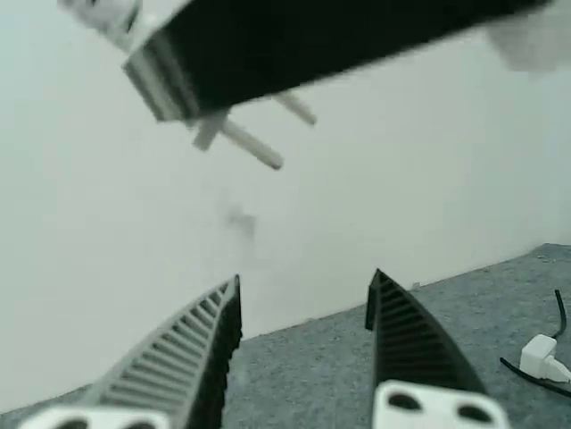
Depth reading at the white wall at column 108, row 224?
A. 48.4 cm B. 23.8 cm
A.
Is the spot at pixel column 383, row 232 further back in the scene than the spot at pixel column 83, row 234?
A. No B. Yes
B.
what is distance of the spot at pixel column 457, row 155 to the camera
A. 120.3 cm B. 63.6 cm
B.
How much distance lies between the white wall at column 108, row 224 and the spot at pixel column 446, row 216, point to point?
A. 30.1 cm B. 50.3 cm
B.
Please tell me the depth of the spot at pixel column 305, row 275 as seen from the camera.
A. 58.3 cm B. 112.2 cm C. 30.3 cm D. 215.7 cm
A.
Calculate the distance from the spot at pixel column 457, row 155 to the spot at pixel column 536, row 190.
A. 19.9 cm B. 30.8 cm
A.
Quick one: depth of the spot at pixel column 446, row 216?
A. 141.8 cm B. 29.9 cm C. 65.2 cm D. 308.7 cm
C.
